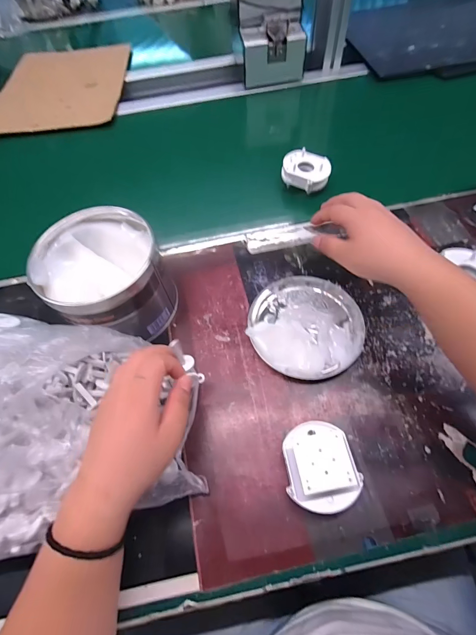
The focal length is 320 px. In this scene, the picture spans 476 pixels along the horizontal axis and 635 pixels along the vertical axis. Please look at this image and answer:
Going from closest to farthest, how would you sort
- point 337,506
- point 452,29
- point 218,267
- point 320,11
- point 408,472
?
point 337,506 → point 408,472 → point 218,267 → point 320,11 → point 452,29

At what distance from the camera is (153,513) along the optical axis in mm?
291

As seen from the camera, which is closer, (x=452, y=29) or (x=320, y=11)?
(x=320, y=11)

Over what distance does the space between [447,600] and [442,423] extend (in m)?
0.256

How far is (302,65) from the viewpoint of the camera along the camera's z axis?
645 mm

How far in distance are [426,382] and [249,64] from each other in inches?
26.27

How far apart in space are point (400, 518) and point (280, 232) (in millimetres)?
354

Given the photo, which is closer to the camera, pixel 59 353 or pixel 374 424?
pixel 59 353

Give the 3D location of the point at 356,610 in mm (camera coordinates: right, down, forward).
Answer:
(136, 335, 362)

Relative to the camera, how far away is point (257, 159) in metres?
0.775

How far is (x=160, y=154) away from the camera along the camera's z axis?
2.328ft

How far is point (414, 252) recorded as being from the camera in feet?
0.888

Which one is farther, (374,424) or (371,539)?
(374,424)

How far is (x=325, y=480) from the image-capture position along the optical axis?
0.843 ft

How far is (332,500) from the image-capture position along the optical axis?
26.3 cm

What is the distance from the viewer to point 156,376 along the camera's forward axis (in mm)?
250

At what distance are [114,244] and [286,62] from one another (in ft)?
1.841

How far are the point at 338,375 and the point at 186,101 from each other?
2.143ft

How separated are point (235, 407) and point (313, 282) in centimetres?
18.2

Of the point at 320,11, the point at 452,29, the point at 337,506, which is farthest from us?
the point at 452,29

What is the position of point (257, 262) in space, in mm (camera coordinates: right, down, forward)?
(26, -75, 427)

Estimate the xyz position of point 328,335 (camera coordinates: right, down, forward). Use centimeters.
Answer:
(10.4, 2.1, 36.2)

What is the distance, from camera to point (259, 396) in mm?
336
